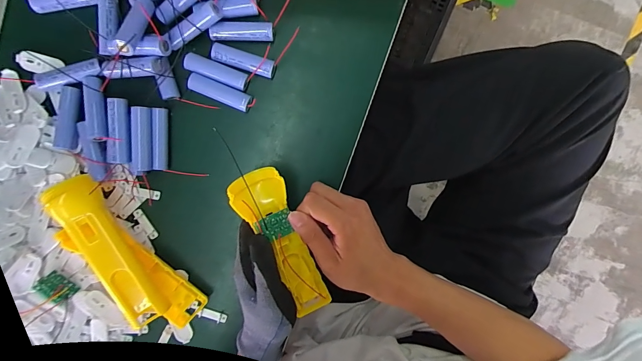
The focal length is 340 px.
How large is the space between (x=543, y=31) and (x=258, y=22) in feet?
3.67

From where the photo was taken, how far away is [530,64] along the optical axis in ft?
1.36

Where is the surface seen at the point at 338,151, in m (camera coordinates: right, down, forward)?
(0.022, -0.036, 0.420)

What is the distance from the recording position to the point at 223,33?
0.35 meters

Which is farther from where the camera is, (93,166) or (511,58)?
(511,58)

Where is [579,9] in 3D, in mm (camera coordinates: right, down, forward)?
(834, -551, 1088)

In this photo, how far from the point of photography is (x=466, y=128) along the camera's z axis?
0.43 meters

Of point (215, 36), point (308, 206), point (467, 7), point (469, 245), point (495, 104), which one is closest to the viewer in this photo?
point (308, 206)

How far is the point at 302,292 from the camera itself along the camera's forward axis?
1.157ft

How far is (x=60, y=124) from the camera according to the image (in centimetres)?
33.4

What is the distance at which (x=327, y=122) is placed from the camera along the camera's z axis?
1.347 feet

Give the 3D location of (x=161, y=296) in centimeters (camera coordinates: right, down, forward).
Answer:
(-16.4, 11.9, 34.9)

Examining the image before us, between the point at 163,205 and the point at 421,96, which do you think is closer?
the point at 163,205

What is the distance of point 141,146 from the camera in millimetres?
337

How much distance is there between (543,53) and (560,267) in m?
1.03

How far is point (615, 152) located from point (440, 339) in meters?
1.14

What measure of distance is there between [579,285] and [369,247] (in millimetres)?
1228

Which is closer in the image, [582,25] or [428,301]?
[428,301]

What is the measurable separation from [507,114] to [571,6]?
3.298 ft

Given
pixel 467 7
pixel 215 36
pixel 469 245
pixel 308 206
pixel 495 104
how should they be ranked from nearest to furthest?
1. pixel 308 206
2. pixel 215 36
3. pixel 495 104
4. pixel 469 245
5. pixel 467 7

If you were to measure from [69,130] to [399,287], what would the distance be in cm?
36.4

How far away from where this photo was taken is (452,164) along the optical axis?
45.8 cm

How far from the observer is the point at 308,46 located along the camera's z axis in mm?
379
